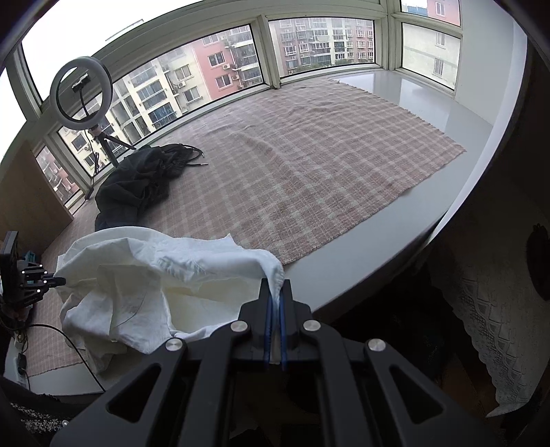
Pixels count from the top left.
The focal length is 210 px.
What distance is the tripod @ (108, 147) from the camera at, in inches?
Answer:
about 20 inches
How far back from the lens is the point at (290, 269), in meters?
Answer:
about 0.30 meters
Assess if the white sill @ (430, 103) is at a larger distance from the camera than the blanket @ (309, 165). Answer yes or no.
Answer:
yes
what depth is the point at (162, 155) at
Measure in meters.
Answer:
about 0.48 meters
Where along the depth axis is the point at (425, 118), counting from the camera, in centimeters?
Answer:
about 47 centimeters
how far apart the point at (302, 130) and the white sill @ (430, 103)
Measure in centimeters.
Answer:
about 57 centimeters
